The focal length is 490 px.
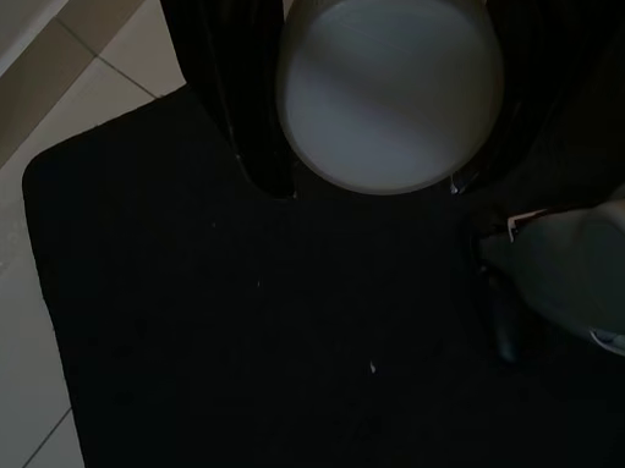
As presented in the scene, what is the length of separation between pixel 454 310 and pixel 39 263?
552 mm

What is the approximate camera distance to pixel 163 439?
0.56 m

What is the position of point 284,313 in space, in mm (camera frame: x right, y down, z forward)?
(-33, 95, 574)

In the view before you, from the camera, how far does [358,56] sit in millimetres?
74

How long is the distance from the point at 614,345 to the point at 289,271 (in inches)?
14.63

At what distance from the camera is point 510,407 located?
499mm

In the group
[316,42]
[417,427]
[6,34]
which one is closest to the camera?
[316,42]

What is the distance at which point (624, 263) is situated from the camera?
0.23m

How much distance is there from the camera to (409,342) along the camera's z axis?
0.54 meters

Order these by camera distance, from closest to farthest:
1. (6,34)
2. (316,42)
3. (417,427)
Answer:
(316,42) → (417,427) → (6,34)

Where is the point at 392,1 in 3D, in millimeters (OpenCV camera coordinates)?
(11, -34, 70)

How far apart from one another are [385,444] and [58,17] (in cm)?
70.1

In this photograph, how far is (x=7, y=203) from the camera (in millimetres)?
711

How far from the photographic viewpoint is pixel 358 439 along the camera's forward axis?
1.713ft

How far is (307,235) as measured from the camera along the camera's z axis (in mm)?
593

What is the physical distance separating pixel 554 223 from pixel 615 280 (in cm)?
7.6

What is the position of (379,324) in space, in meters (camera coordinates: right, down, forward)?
(0.077, 0.104, 0.549)

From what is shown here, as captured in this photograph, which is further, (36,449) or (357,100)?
(36,449)

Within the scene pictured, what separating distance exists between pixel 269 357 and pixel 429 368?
18.3 cm

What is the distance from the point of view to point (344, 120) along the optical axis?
0.08 metres

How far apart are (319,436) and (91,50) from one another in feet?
2.13

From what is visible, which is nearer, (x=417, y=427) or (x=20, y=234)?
(x=417, y=427)

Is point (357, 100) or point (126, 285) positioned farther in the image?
point (126, 285)
